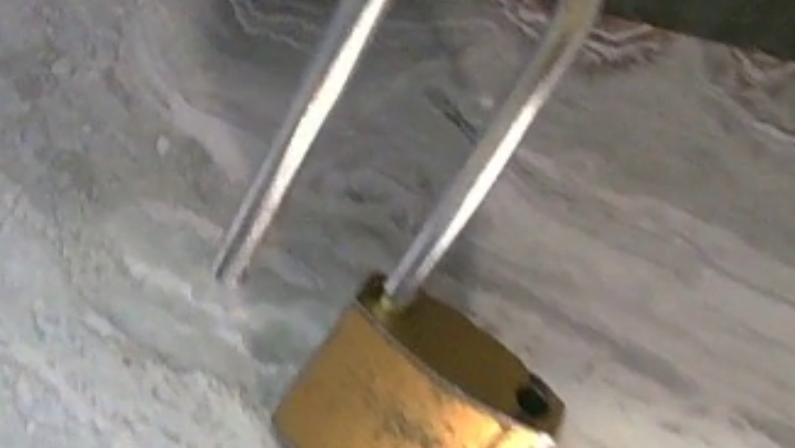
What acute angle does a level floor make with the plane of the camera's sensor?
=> 20°
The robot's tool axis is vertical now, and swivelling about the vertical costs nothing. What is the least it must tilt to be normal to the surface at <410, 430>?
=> 29°
